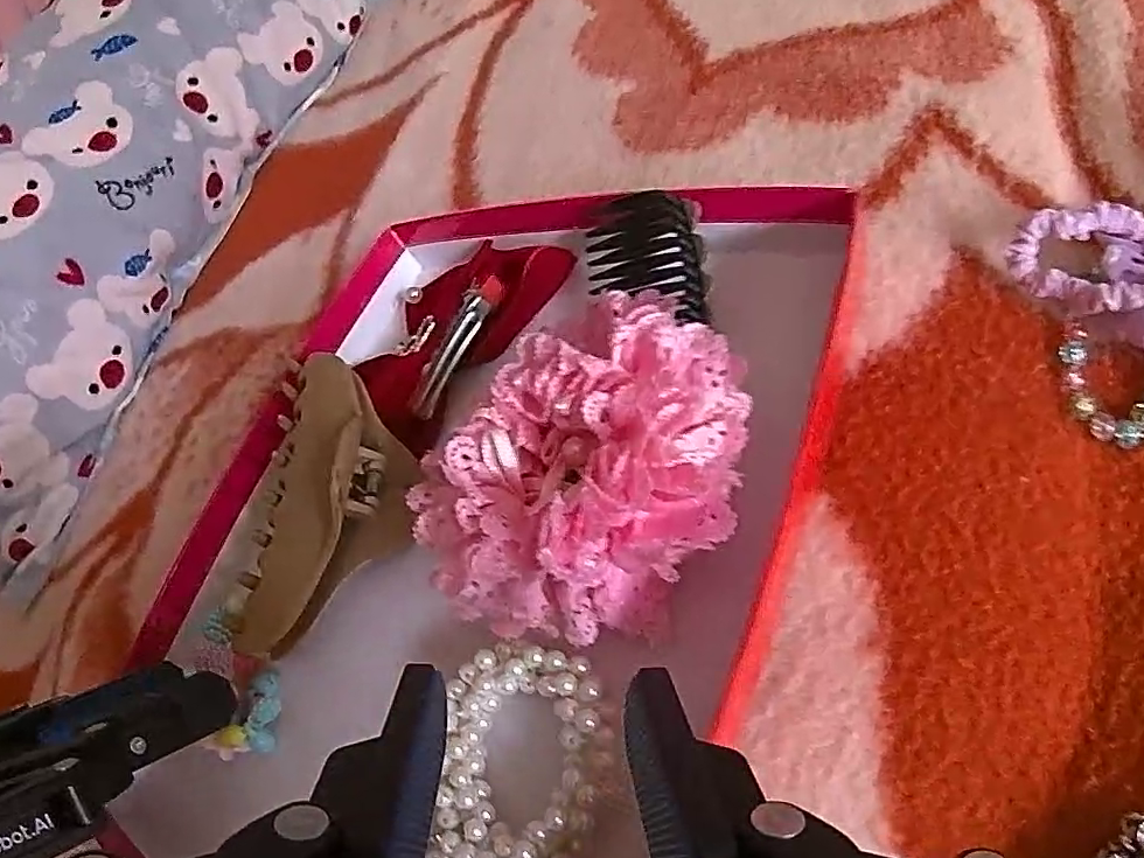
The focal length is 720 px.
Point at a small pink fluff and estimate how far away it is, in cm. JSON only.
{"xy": [564, 508], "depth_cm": 16.1}
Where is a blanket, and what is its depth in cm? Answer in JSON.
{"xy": [1031, 629], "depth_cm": 14.6}
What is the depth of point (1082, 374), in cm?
16.7
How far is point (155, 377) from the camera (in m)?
0.425
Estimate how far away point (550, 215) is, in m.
0.267
